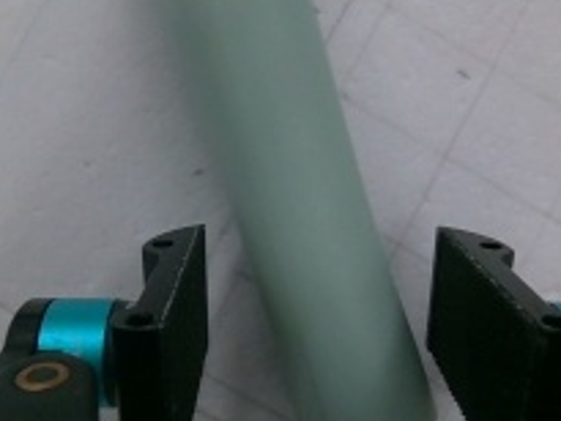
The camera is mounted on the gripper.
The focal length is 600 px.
Input: Estimate depth: the green handle at (299, 217).
(1) 97 mm
(2) 462 mm
(3) 211 mm
Output: 1
Input: What's the distance from my viewpoint to point (223, 110)?
(1) 100 mm
(2) 29 mm
(3) 43 mm
(4) 66 mm
Output: 1
Input: Need depth of point (422, 351) from the camera.
(1) 30 mm
(2) 103 mm
(3) 55 mm
Output: 2
Input: Is point (242, 373) further back in the scene than point (483, 293)?
(1) Yes
(2) No
Output: 1
